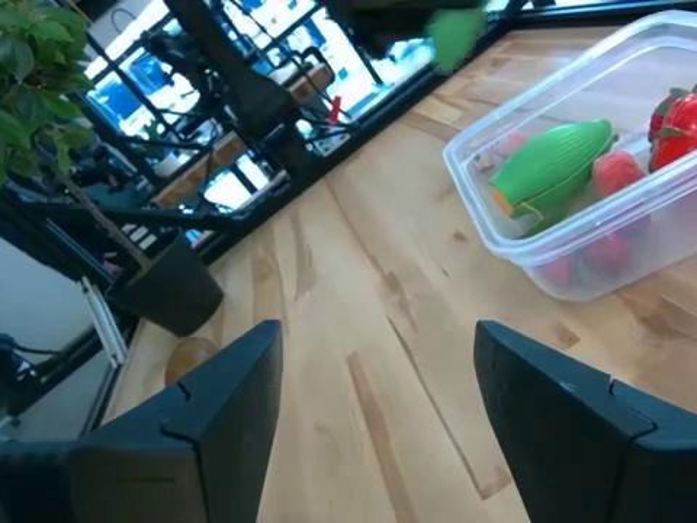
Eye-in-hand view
How much more forward travel do the fingers need to be level with the tub located at x=610, y=262?

126 mm

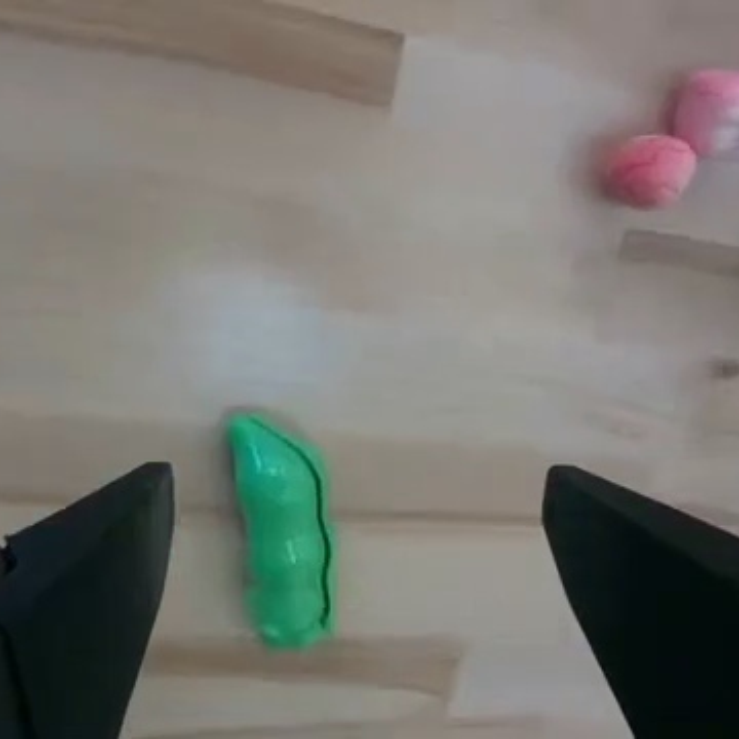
How much more forward travel do the fingers need to be level with the green pod located at x=284, y=528?

101 mm

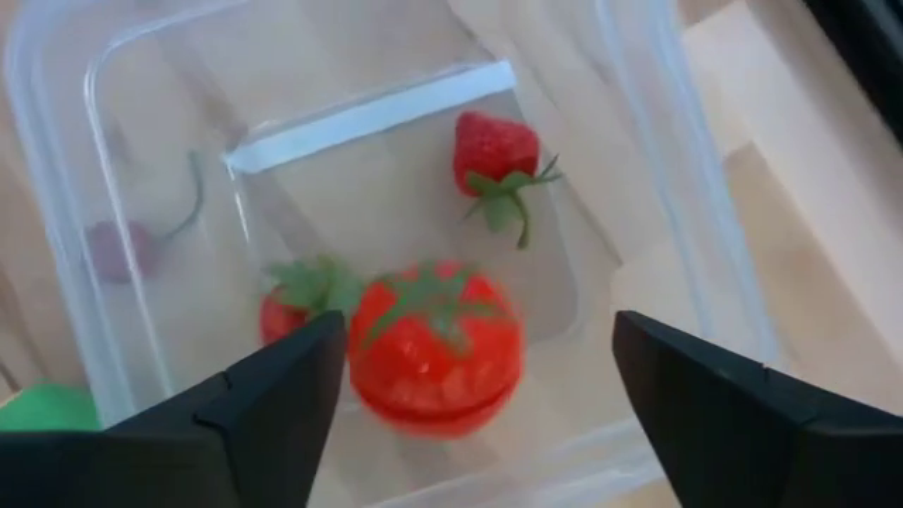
How much more forward travel do the fingers need to be level with the tub located at x=663, y=168?

99 mm

